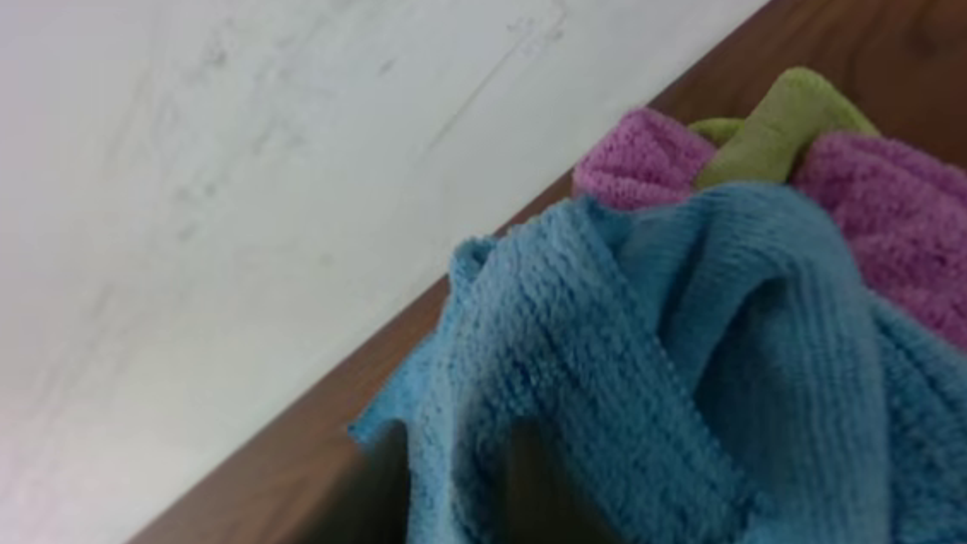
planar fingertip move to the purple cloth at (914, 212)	12.2 centimetres right, 2.1 centimetres up
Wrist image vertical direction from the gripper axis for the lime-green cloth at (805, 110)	up
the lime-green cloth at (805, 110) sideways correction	11.5 centimetres right
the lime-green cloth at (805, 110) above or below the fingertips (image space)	above
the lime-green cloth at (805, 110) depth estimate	18.0 centimetres
